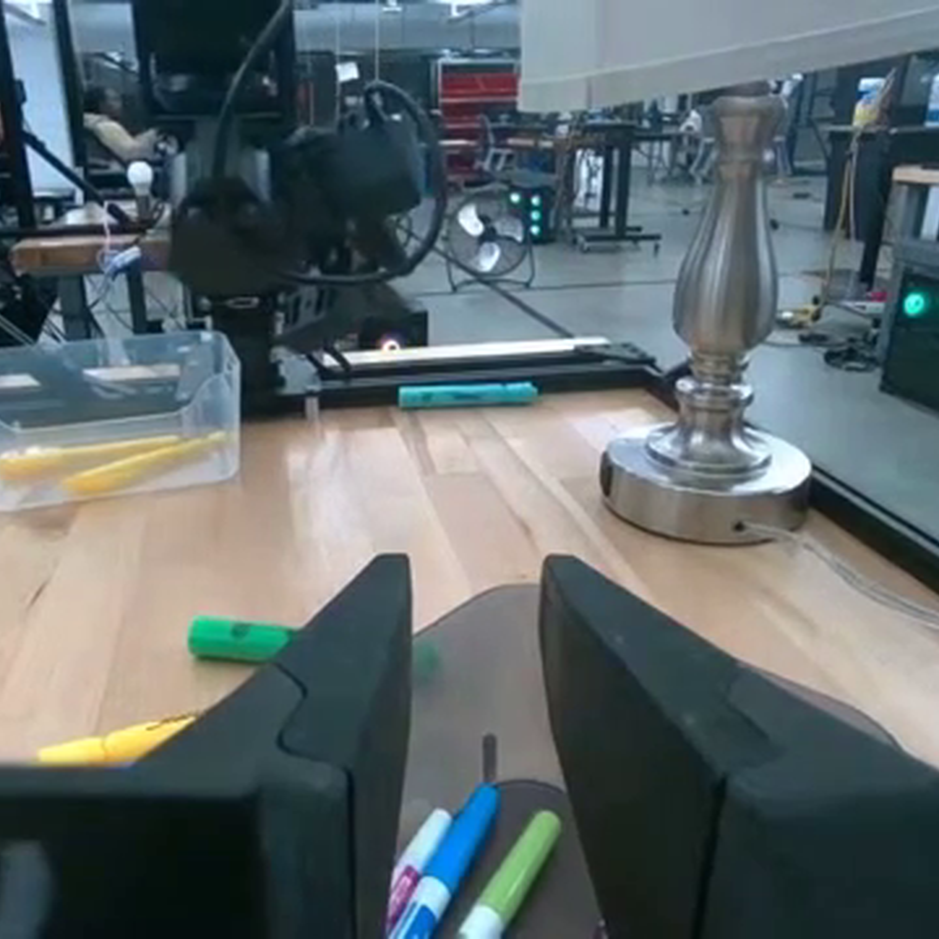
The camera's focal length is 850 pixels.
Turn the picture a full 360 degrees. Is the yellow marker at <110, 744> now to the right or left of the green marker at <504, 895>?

left

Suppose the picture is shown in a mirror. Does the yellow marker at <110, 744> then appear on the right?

yes

